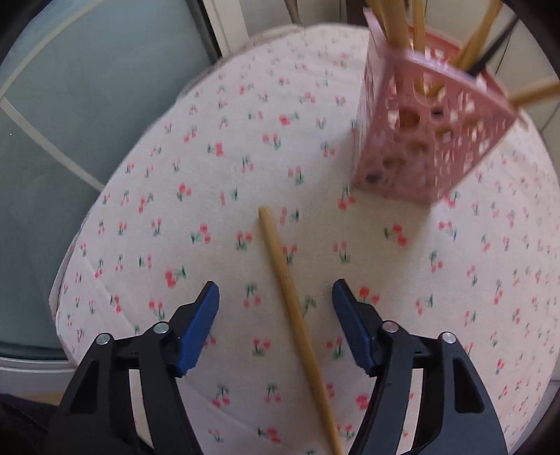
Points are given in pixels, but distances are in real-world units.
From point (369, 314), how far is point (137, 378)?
7.18 inches

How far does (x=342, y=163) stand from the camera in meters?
0.155

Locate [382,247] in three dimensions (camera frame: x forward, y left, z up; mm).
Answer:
(132, -71, -11)

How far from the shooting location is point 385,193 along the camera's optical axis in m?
0.139

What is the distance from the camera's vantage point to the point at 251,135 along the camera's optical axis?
177 millimetres

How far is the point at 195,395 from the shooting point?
11.4cm

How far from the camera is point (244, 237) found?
14.7cm

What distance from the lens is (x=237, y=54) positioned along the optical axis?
0.256 metres

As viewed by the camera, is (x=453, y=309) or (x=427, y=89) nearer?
(x=427, y=89)

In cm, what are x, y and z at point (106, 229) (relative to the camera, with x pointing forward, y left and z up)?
(17.0, 17.3, 0.2)

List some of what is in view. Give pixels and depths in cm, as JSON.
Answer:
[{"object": "cherry-print tablecloth", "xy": [217, 196], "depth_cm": 16.1}, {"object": "pink lattice holder", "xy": [431, 140], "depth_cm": 7.8}]

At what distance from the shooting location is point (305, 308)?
0.416 ft

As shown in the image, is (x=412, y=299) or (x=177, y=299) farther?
(x=177, y=299)

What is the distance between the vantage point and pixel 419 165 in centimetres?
9.9

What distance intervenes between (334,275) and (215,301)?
0.074 m

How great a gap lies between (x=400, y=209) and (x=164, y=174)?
203 mm

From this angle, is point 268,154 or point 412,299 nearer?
point 412,299

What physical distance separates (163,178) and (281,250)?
13.0 cm
